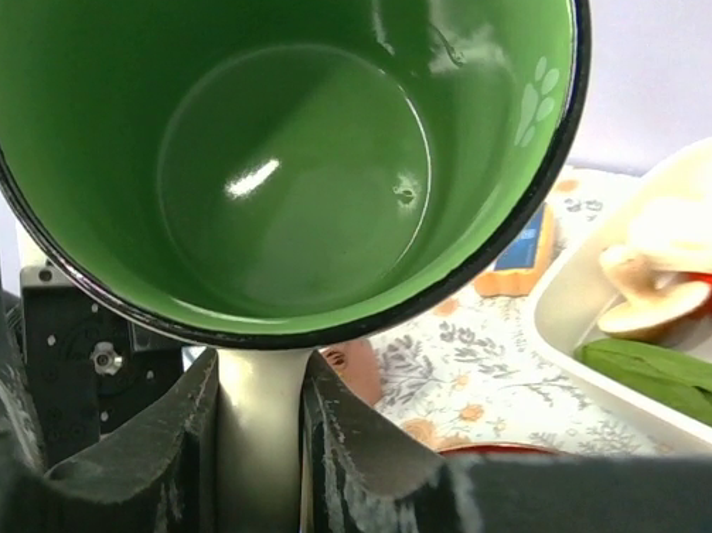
What distance separates point column 237, row 125 from the camera?
a. 0.083 m
b. 0.044 m
c. 0.159 m
c
In three-dimensional space, how far apart are point column 561, row 272 and point column 237, row 125?
a. 0.687 m
b. 0.411 m
b
Compare point column 401, row 143 with point column 561, row 272: which one is closer to the camera?
a. point column 561, row 272
b. point column 401, row 143
b
Quick one: depth of point column 14, row 9?
a. 0.213 m
b. 0.105 m
c. 0.433 m
b
What depth does the camera see point column 365, row 242 at?
a. 0.331 m
b. 1.513 m
c. 0.155 m
d. 0.707 m
c
What's the 3D distance point column 365, row 242 to point column 14, row 9?
a. 0.161 m
b. 0.091 m
c. 0.496 m
d. 0.282 m
b
Is point column 193, row 267 more distant from the camera than 0.08 m?
a. No
b. Yes
b
